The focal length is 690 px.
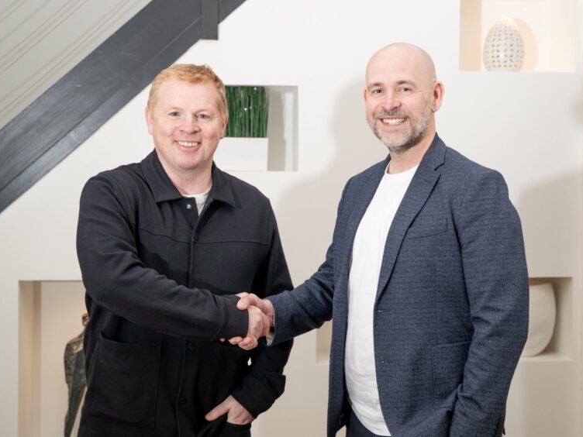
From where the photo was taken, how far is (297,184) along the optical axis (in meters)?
2.73

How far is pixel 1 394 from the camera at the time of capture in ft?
8.64

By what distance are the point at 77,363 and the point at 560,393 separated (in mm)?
2037

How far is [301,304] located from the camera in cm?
193

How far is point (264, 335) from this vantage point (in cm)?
188

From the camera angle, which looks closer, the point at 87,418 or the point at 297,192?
the point at 87,418

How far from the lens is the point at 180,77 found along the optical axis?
5.85 ft

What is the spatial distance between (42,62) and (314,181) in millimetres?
1178

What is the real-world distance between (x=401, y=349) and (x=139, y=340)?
642 millimetres

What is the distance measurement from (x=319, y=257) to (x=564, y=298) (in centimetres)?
104

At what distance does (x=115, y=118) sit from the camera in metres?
2.65

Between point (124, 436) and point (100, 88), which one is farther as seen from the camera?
point (100, 88)

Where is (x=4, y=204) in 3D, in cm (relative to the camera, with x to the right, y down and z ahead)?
(-109, -5, 263)

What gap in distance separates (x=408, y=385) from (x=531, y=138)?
159 cm

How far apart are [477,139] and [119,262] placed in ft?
5.51

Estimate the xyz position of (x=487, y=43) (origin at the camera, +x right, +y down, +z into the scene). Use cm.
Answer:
(82, -74, 292)

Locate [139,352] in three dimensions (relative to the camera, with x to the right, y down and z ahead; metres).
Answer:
(-0.37, 0.33, 1.69)

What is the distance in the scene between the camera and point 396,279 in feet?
5.16

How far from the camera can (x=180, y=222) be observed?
5.73 feet

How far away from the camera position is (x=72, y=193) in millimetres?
2647
